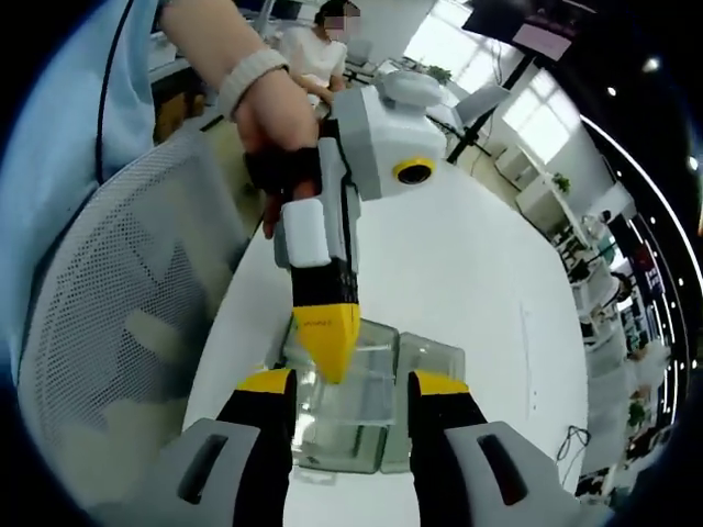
[request] Compare the spot at pixel (387,100) with the spot at pixel (220,383): which one is closer to the camera?
[reply] spot at pixel (387,100)
[request] Compare the box near (368,440) with the spot at pixel (455,368): which one is closer to the camera?
[reply] box near (368,440)
[request] Compare the spot at pixel (457,374) with the spot at pixel (491,107): which one is closer to the camera?
[reply] spot at pixel (457,374)
[request] Does the spot at pixel (187,346) lie beyond 7 inches of the camera?
[reply] yes
[request] From where this photo was taken, how far away is the spot at pixel (242,271)? In inches, please.
[reply] 10.2
[request] Give an estimate of the distance between the spot at pixel (242,271) and the box near (368,440). In inches, please.
[reply] 9.5
